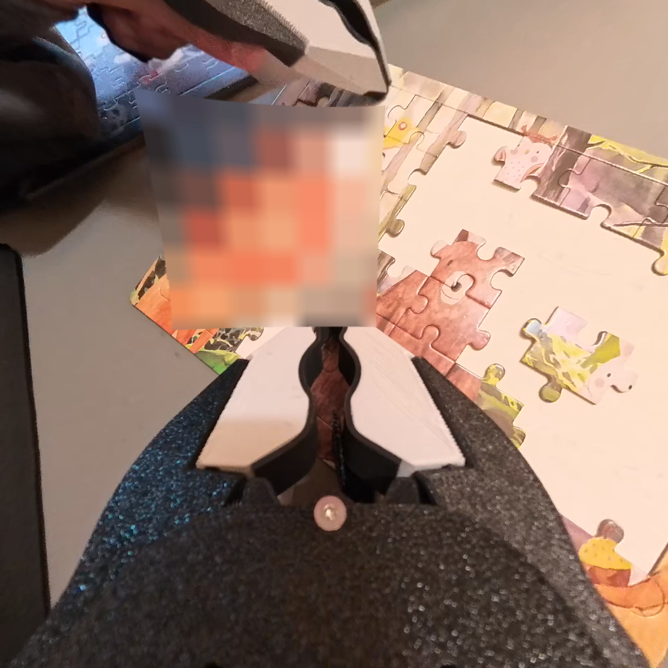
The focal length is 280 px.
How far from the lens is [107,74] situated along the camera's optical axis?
0.219 m

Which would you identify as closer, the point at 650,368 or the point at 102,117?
the point at 650,368

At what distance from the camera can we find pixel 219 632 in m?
0.039

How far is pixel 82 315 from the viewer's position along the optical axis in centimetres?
18.8

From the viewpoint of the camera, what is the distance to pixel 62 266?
0.199m

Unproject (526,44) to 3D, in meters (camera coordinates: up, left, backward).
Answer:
(0.167, -0.111, -0.161)

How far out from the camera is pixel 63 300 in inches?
7.61

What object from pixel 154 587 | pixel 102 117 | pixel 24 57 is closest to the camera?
pixel 154 587

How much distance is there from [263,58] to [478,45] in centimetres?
13.0

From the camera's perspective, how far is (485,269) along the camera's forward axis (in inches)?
5.65

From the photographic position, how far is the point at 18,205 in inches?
8.62

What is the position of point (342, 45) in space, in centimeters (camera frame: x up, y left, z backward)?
(13.9, -0.4, -13.4)

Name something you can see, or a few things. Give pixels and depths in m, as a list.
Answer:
- jigsaw puzzle (564, 224): 0.140 m

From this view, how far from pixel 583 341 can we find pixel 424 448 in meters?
0.115

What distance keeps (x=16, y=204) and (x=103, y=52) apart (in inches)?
5.48

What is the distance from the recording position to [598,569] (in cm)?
11.3

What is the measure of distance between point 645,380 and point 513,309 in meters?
0.059

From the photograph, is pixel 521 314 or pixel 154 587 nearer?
pixel 154 587
